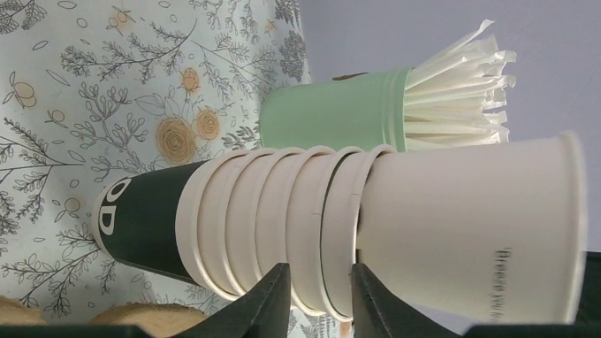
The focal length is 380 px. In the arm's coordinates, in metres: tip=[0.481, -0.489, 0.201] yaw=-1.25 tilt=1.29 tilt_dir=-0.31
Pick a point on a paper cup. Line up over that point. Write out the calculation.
Paper cup: pixel (472, 239)
Where the gripper would land: (56, 248)
Offset right in the picture ≈ 0.011 m
Offset up in the picture ≈ 0.011 m
Picture right, in the arm's axes = (cos(yaw), sin(yaw)) = (cos(-1.25), sin(-1.25)) = (0.315, -0.949)
Picture up, in the arm's axes = (-sin(yaw), cos(yaw)) = (0.949, 0.315)
Move = offset right × picture right + offset up × picture up = 0.011 × (0.315, -0.949) + 0.011 × (0.949, 0.315) = (0.014, -0.007) m
New position = tip + move = (0.481, -0.489) + (0.014, -0.007) = (0.495, -0.496) m
Length of the move = √(0.014² + (-0.007)²) = 0.016 m
Lined up to begin with (within 0.02 m)? 0.016 < 0.02, so yes
